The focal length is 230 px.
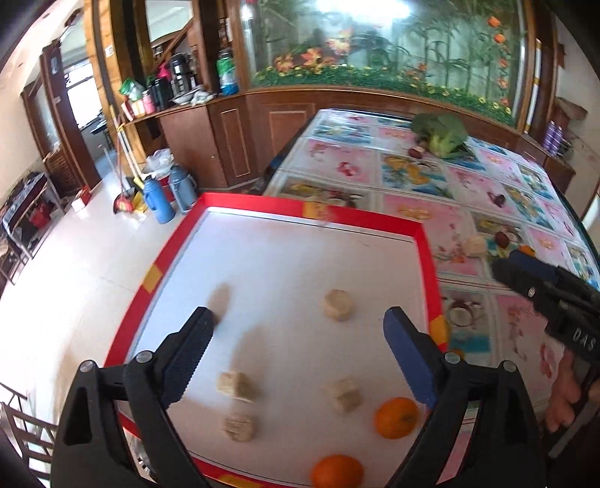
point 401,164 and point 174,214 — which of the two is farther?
point 174,214

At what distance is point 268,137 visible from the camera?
1.254 meters

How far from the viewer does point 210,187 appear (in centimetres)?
145.4

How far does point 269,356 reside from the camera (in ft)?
0.504

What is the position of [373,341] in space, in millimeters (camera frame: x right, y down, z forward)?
(59, 72, 160)

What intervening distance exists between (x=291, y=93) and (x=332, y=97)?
0.719 feet

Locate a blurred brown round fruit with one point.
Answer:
[215,318]

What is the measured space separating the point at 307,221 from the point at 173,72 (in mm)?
1596

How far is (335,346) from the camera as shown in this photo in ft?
0.522

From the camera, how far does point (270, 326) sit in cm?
17.0

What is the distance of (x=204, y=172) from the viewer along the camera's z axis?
1370 millimetres

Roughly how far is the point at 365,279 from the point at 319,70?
1.214 meters

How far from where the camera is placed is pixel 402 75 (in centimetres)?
86.9

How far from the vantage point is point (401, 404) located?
0.110 meters

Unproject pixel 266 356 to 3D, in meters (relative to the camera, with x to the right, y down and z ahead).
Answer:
(-0.022, 0.079, 0.154)

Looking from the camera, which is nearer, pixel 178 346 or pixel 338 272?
pixel 178 346

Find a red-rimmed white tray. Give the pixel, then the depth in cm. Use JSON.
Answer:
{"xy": [428, 270], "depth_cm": 18.6}

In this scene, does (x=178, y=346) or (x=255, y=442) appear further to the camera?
(x=255, y=442)

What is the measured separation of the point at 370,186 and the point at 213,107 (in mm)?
1154
